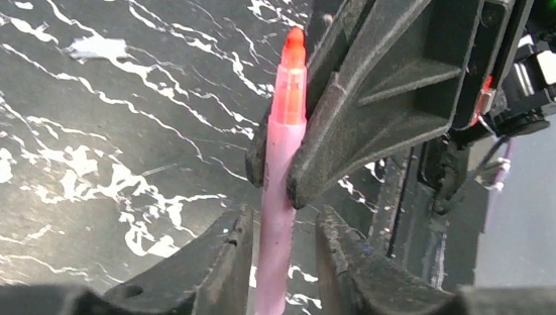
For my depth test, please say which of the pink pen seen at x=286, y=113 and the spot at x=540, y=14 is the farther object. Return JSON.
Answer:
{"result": "spot at x=540, y=14"}
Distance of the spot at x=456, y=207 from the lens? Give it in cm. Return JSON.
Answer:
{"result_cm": 52.1}
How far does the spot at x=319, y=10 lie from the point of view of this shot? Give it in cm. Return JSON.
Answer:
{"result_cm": 13.9}
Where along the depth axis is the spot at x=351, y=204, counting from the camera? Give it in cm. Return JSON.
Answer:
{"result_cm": 45.1}
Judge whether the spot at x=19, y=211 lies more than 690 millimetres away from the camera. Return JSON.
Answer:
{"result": false}
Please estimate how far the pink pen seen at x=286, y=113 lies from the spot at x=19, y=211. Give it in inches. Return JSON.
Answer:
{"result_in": 10.6}
